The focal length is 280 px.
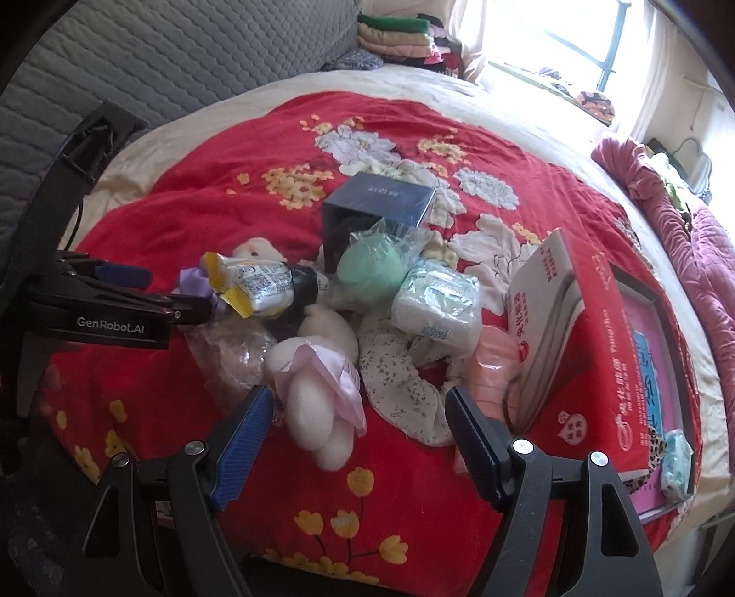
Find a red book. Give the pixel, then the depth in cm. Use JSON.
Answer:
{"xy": [602, 349], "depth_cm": 11.5}

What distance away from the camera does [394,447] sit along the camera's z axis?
0.156 m

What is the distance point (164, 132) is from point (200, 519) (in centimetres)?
67.9

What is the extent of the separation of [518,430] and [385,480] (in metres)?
0.089

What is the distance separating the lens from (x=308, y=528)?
124 millimetres

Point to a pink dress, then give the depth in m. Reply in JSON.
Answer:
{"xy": [347, 391], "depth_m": 0.120}

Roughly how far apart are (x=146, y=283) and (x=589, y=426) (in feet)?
1.067

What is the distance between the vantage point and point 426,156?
1.286 feet

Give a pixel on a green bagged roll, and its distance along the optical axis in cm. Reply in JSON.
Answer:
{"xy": [372, 267], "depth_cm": 16.7}

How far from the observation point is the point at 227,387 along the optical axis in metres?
0.139

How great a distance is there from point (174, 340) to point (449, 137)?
537 mm

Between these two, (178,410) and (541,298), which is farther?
(541,298)

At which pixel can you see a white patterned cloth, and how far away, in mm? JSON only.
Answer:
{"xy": [404, 391], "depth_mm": 168}

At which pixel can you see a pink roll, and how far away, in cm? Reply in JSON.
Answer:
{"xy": [496, 368], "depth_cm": 16.4}

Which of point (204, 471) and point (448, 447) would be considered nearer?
point (204, 471)

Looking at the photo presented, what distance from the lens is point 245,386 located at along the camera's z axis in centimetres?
13.7

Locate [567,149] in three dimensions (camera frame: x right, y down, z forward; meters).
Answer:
(0.746, -0.603, 0.697)

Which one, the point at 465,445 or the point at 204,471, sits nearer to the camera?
the point at 204,471

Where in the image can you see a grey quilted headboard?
(161, 55)

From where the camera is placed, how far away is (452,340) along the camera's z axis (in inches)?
6.34

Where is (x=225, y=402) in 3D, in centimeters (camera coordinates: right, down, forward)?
(-7.7, 5.0, 14.2)

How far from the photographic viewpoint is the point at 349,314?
0.618 feet

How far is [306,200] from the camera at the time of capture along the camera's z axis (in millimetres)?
290
